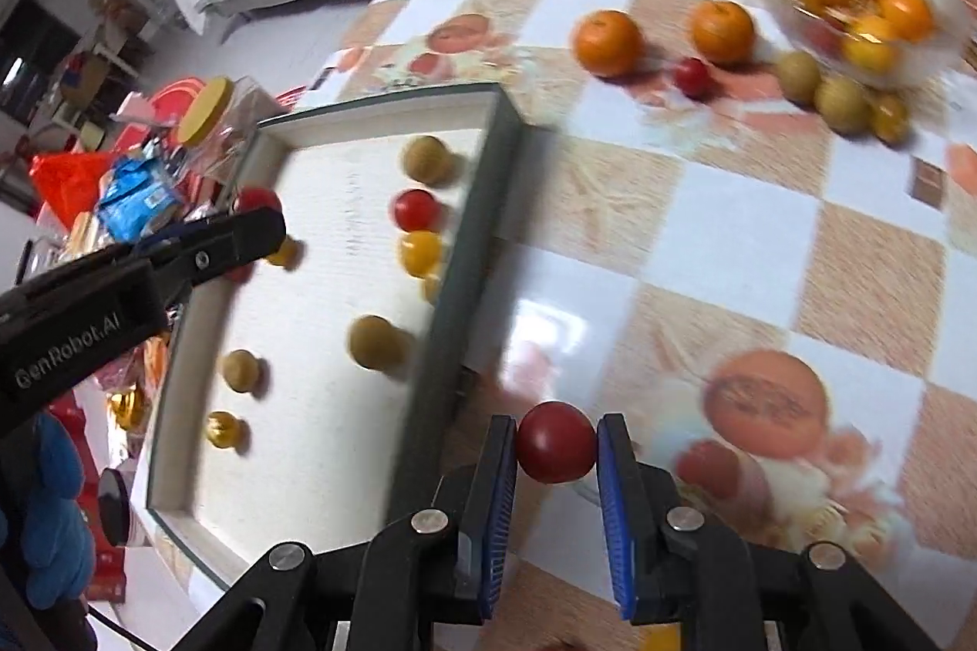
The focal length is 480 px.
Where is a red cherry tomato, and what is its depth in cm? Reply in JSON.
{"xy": [554, 440], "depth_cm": 11.6}
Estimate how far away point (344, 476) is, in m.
0.210
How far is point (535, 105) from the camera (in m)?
0.247
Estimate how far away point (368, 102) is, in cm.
24.7
